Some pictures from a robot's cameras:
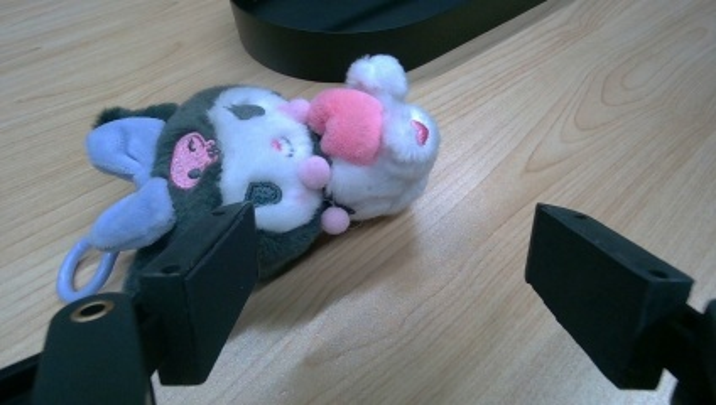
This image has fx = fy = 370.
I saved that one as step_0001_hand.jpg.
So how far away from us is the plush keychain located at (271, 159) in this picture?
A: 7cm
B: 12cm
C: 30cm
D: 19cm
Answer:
B
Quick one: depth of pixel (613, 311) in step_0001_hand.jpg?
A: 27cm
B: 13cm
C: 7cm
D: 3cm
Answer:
C
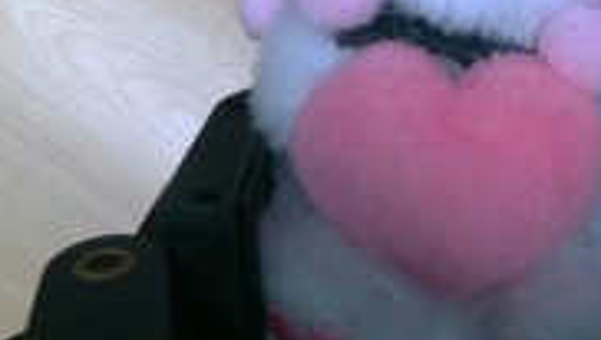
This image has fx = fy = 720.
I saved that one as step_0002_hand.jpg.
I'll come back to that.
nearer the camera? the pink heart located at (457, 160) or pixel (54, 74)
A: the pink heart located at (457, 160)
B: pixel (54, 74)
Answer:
A
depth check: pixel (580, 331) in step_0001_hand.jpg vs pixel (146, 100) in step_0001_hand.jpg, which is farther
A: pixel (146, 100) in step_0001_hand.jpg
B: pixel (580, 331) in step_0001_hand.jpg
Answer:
A
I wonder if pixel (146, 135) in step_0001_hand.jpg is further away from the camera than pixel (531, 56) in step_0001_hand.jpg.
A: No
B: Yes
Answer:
A
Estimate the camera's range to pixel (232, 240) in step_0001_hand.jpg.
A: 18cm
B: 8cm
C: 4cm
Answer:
B
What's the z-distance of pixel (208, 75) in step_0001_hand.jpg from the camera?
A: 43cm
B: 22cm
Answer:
B
